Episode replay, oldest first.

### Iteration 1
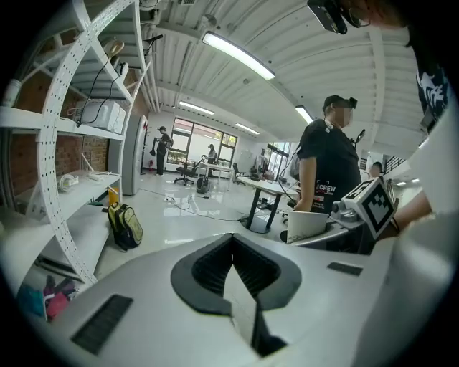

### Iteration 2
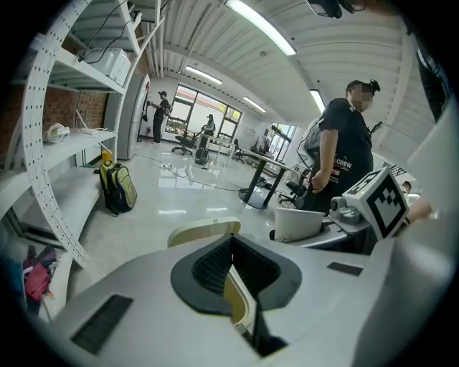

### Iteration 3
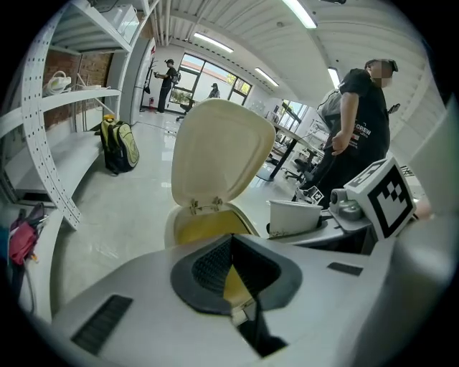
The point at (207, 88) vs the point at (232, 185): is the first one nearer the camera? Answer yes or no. no
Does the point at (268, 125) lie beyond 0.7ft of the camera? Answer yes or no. no
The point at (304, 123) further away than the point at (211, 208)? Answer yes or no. yes
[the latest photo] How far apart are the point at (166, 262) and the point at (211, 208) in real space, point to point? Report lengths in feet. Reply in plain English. Approximately 0.7ft.
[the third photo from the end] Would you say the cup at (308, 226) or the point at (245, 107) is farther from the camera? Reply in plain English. That's the point at (245, 107).
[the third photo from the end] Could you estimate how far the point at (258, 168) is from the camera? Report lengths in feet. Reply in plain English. About 17.5ft.
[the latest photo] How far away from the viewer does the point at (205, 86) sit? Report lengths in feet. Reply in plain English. 11.7ft, roughly.
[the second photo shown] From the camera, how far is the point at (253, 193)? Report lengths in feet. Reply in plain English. Estimated at 6.8ft.
